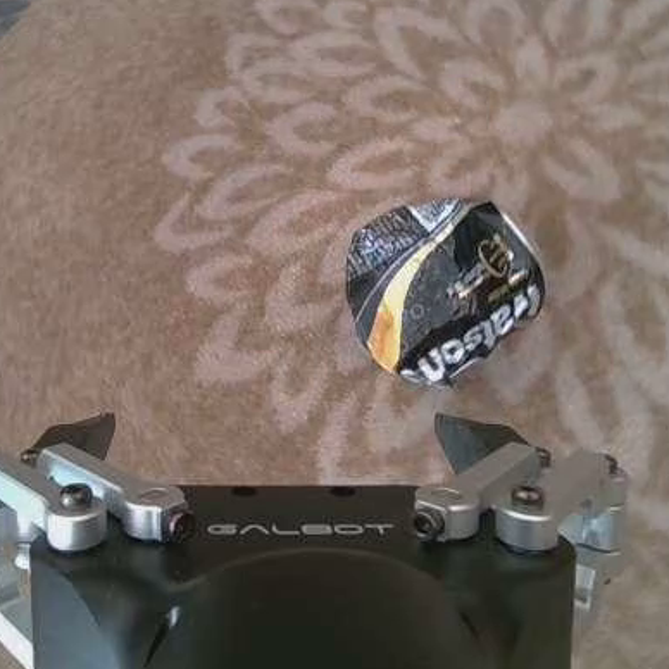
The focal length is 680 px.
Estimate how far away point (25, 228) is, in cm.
48.9
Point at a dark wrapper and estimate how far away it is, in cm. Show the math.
Position in the image: (445, 290)
Endpoints: (358, 337), (517, 226)
Span in pixels = √((517 - 358)² + (337 - 226)²) = 194 px
Real span ≈ 9.4 cm
Depth = focal length × real span / span in pixels = 680 × 9.4 / 194 = 32.9 cm
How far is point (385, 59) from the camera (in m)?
0.437
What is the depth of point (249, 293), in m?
0.402
